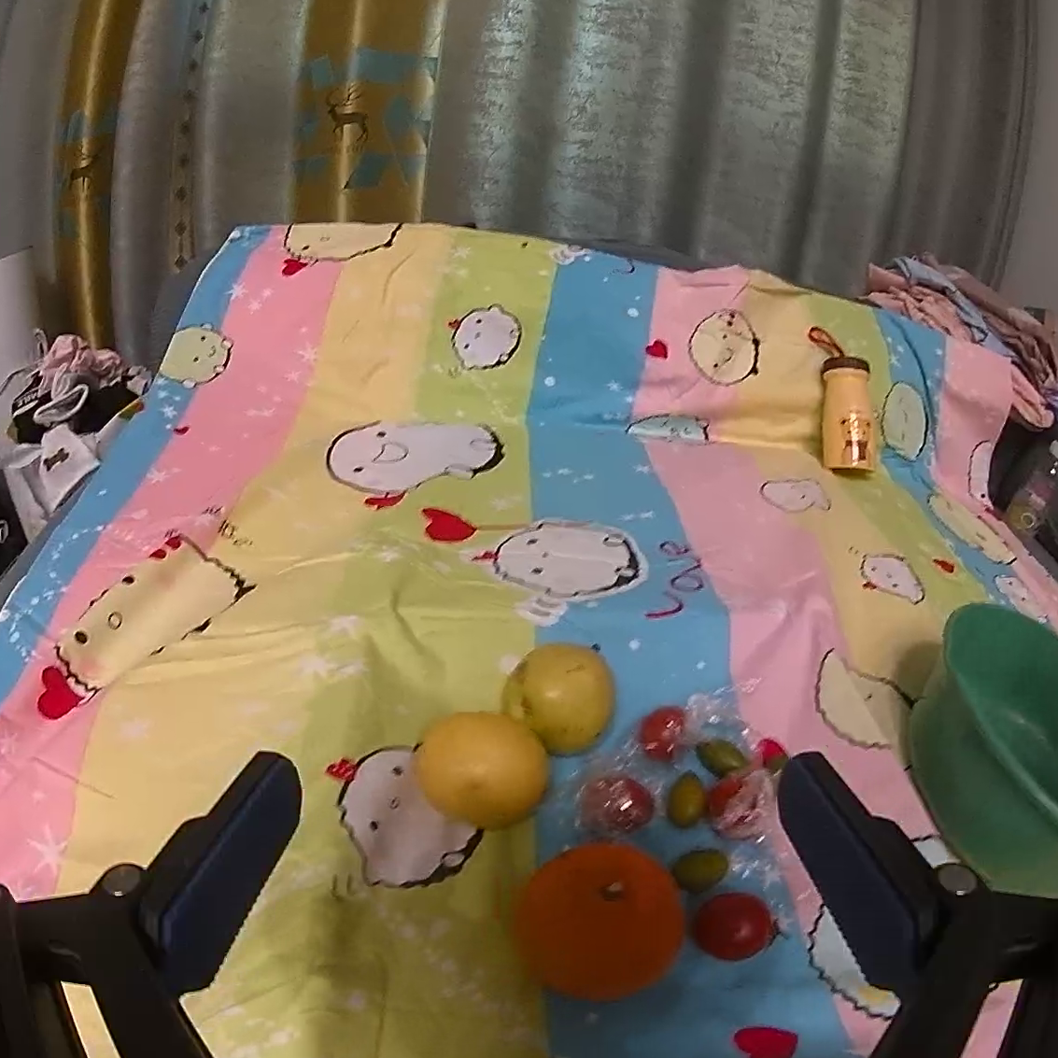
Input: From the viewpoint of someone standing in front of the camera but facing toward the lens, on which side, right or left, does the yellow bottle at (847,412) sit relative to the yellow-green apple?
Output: left
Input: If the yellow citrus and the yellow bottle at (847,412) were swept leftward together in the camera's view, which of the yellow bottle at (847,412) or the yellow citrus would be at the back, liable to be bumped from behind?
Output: the yellow bottle
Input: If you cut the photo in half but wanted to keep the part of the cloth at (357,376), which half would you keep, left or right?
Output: left
